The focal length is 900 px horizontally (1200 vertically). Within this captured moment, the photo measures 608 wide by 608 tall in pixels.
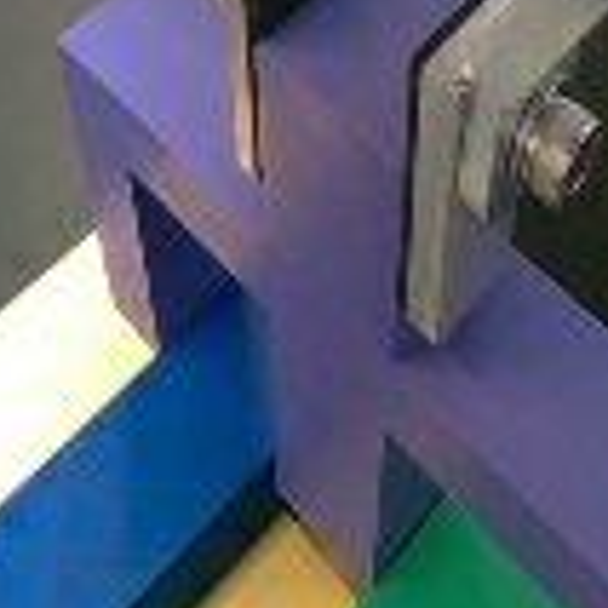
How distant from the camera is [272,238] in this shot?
0.550 ft

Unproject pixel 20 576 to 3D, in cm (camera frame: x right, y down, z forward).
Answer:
(-6.5, 4.7, 20.3)

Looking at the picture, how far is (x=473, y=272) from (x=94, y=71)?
0.097 m

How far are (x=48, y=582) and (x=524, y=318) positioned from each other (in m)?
0.116

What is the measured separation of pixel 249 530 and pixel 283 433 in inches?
1.36

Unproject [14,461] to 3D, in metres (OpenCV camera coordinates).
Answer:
(-0.080, 0.033, 0.247)

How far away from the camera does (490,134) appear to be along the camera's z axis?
11.3 cm

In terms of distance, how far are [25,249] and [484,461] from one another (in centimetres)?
25.4

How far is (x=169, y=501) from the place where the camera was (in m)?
0.211

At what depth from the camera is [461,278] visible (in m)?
0.136

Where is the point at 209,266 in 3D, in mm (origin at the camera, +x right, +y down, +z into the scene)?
(-24, -7, 234)

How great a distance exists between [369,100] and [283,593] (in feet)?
0.394

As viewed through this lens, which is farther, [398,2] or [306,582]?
[306,582]

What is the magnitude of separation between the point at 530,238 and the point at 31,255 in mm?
195

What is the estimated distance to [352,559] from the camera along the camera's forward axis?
0.201 metres

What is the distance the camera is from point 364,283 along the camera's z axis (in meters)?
0.150

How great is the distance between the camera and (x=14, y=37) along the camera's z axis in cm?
41.7

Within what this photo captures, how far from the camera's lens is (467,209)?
0.127m

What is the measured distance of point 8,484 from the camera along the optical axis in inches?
9.61
